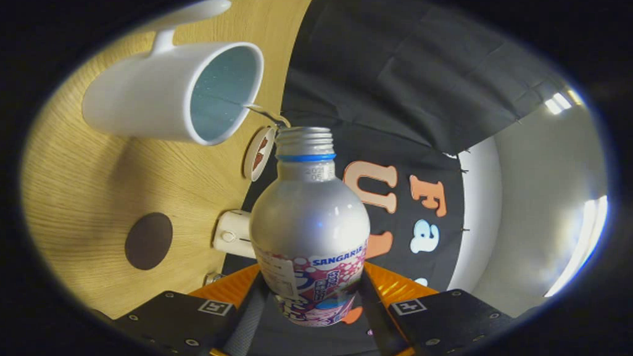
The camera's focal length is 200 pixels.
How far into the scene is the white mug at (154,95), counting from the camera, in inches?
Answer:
2.7
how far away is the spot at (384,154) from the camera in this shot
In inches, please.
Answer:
41.8
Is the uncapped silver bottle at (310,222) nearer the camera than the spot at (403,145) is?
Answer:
yes
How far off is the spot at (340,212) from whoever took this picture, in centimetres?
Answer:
9.1
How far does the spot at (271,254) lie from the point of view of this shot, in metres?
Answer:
0.089
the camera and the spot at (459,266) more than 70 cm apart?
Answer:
yes
